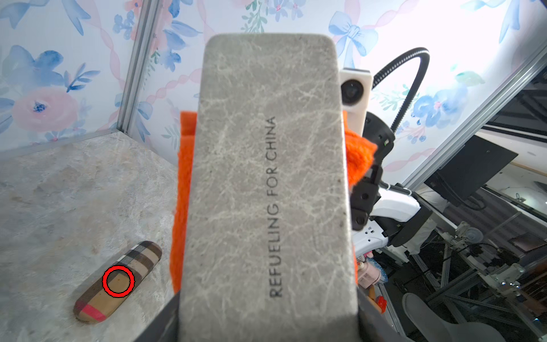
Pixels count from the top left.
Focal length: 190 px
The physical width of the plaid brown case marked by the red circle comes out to 0.062 m.
